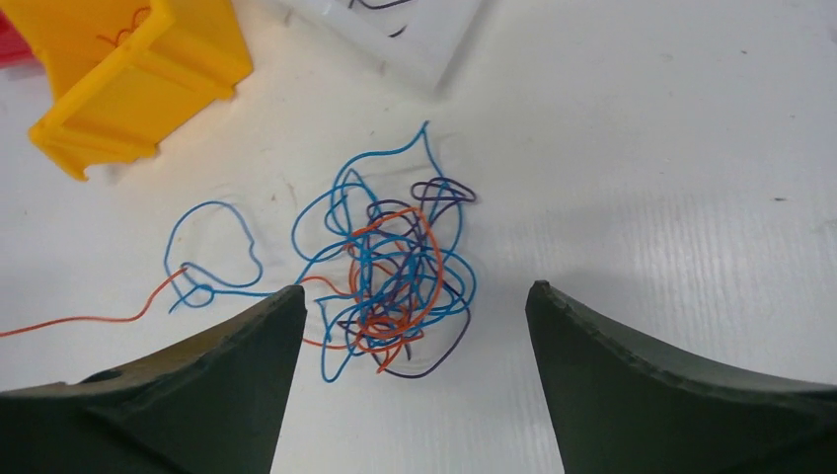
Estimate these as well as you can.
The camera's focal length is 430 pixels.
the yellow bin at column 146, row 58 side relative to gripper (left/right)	left
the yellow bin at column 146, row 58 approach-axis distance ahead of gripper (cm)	16.3
